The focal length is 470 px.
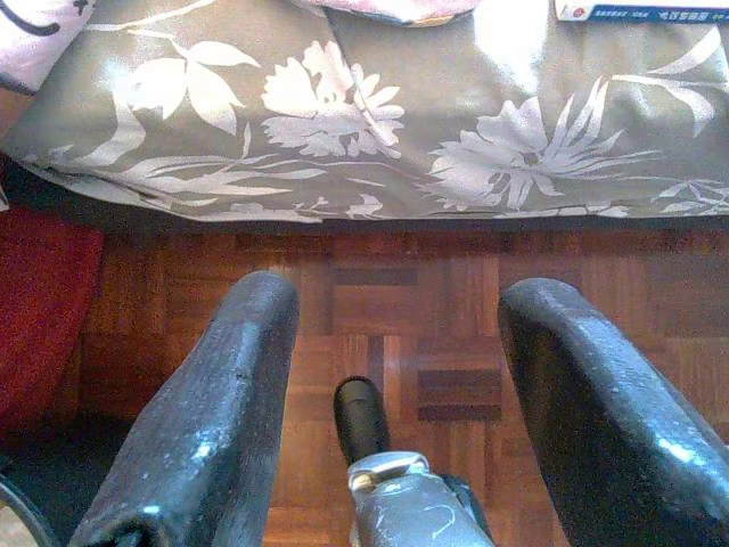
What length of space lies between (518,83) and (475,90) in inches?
1.11

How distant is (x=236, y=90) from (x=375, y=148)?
107 millimetres

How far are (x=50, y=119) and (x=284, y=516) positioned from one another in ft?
1.937

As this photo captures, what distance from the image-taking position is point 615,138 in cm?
33.4

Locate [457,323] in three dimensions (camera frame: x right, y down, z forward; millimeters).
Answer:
(140, 78, 690)

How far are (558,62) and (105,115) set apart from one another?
0.299m

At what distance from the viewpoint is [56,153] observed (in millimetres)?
333

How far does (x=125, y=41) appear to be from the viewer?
28.1 cm

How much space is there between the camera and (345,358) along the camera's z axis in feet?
2.235

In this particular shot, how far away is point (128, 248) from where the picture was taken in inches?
26.76

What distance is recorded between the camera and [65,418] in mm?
650

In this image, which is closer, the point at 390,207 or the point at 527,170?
the point at 527,170

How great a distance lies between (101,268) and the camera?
675 mm

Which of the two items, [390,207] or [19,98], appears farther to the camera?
[390,207]

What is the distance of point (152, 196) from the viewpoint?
421 millimetres

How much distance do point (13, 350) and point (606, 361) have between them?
653 mm

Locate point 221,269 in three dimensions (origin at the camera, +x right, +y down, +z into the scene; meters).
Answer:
(-0.215, -0.003, 0.685)

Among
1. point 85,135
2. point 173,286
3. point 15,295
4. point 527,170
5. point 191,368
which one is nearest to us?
point 191,368

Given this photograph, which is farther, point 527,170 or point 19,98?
point 527,170

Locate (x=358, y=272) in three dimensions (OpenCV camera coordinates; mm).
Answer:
(-10, 2, 692)

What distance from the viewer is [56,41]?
264 millimetres

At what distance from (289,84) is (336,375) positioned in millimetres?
473

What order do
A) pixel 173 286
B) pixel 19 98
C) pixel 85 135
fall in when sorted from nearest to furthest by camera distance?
pixel 19 98 < pixel 85 135 < pixel 173 286
